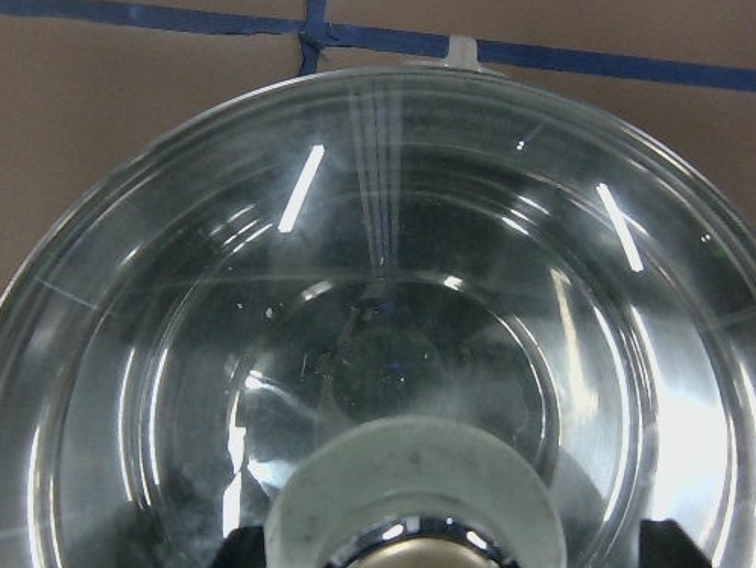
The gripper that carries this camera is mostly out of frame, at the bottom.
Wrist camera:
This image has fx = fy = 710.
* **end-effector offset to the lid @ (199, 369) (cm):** left by 8, then up by 2, then forward by 10
